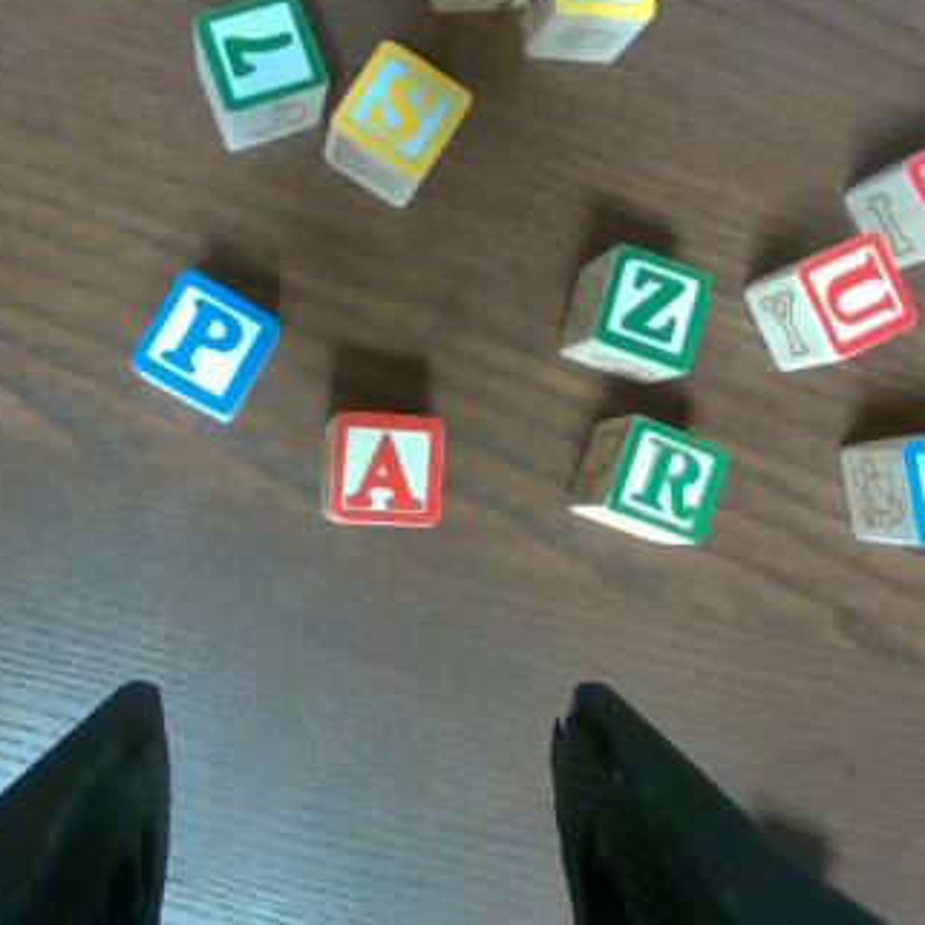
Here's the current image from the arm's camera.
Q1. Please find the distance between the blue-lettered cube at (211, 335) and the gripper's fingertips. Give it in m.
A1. 0.165

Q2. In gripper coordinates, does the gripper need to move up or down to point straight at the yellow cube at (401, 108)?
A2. up

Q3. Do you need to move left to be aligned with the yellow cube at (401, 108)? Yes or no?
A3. No.

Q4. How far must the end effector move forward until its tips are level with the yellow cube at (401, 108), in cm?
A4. 19.8

